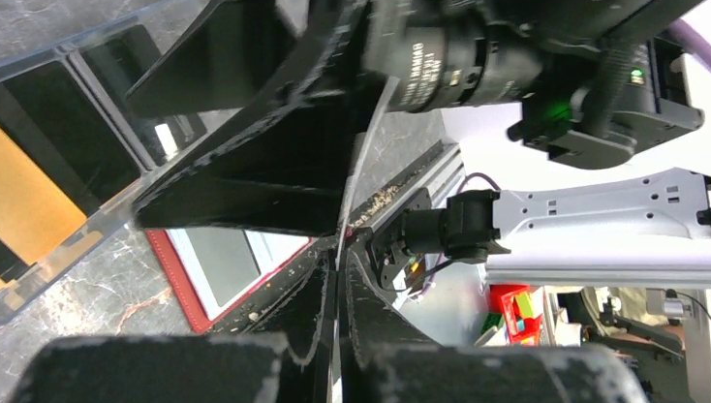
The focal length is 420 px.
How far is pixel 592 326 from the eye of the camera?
135.2 centimetres

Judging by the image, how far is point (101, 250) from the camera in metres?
0.267

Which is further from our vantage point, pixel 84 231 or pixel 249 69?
pixel 84 231

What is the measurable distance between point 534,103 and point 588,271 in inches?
27.73

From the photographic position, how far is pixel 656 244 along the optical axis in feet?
2.456

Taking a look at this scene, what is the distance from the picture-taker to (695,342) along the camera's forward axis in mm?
951

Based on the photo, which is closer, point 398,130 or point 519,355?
point 519,355

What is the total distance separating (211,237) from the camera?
327mm

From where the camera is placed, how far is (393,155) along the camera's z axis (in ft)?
2.017

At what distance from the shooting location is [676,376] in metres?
1.260

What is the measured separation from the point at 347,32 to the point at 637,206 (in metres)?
0.399

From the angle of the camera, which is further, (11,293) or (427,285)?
(427,285)

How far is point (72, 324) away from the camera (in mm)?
249

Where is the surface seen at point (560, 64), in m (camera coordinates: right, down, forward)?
(0.102, -0.068, 0.211)

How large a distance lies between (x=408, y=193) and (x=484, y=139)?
0.266 metres

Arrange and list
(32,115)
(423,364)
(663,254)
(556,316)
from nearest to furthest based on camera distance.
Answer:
(423,364)
(32,115)
(663,254)
(556,316)

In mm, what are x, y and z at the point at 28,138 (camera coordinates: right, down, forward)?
(-187, -36, 232)

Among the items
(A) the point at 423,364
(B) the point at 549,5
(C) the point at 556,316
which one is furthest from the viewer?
(C) the point at 556,316

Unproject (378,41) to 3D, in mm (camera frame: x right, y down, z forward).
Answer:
(7, -47, 125)

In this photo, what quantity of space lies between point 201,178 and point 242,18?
9.5cm

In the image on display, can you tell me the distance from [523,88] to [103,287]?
279 mm

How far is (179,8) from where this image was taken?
1.093 ft

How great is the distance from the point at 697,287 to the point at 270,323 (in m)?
0.893
